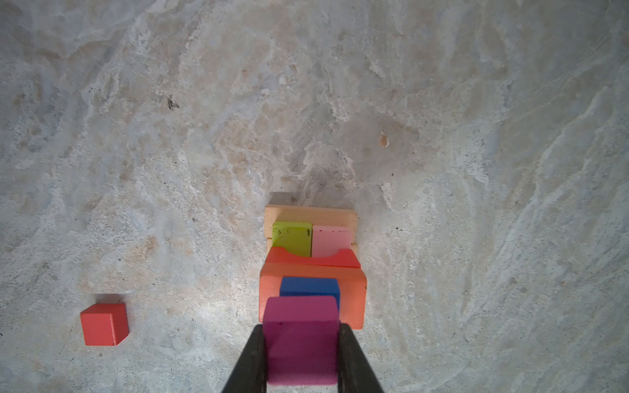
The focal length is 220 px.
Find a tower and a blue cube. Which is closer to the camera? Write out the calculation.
Tower: pixel (311, 214), depth ~ 17.7 cm
Blue cube: pixel (309, 287), depth ~ 11.3 cm
Compare the depths: 11.3 < 17.7
Answer: blue cube
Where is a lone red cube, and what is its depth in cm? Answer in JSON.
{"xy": [103, 324], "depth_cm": 19.7}
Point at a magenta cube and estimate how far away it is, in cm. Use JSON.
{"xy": [301, 340], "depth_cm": 8.7}
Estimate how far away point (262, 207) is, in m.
0.192
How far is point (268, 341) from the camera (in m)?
0.086
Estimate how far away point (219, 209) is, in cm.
19.4
